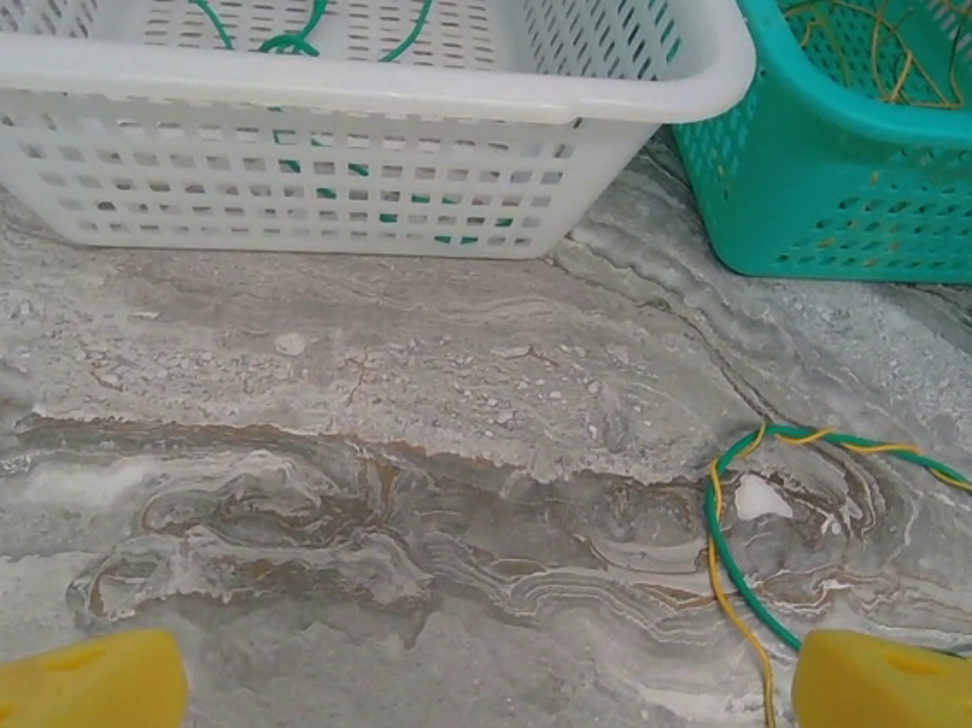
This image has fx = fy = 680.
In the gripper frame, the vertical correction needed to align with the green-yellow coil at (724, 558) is 2.7 in down.
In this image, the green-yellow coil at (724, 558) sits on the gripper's right.
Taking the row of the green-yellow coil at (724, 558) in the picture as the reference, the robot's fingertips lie below it.
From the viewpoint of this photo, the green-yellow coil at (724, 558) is 8.9 in away.
